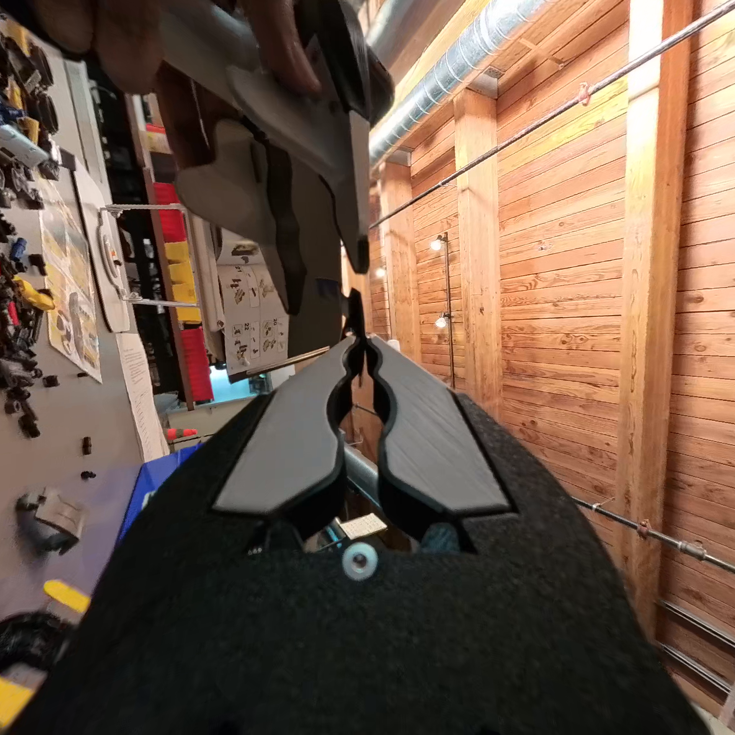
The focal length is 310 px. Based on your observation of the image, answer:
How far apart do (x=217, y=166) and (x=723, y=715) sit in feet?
10.540

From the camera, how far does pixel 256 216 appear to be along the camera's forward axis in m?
0.164

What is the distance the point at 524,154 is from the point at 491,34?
938 mm

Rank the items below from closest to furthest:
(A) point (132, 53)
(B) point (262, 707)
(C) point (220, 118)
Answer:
(B) point (262, 707), (A) point (132, 53), (C) point (220, 118)

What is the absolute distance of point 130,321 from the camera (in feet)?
1.932

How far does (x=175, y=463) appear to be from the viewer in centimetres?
47.1

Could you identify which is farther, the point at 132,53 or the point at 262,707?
the point at 132,53

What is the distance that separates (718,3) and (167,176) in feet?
10.340

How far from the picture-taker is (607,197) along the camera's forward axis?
2.133 metres

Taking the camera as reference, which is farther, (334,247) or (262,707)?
(334,247)

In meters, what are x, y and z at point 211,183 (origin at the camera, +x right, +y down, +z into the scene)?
(-0.075, -0.089, 0.149)

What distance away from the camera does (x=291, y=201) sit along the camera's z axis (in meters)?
0.174

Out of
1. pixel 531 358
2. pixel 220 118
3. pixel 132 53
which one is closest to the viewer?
pixel 132 53

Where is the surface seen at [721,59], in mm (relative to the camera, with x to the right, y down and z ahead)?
(1865, -1622, 1624)

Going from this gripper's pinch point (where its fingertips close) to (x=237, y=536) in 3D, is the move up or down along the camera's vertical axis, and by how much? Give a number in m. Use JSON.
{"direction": "down", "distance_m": 0.047}

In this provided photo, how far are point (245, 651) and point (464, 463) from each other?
2.13 inches

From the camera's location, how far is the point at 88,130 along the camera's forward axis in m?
0.512

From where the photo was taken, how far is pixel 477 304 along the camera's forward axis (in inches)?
112.26

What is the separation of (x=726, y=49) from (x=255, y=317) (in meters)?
2.802

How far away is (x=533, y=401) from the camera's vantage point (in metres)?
2.855

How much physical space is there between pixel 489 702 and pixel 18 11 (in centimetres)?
22.2

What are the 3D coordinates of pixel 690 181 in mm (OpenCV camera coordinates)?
(1868, -1077, 1784)

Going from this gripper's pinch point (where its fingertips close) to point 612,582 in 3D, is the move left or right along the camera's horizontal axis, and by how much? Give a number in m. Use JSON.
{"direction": "right", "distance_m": 0.042}

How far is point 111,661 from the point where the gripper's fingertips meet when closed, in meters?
0.128

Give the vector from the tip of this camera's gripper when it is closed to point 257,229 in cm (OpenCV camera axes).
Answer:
(-5.9, -5.9, 1.2)

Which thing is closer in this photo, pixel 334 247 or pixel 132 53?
pixel 132 53

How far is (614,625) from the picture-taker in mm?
48
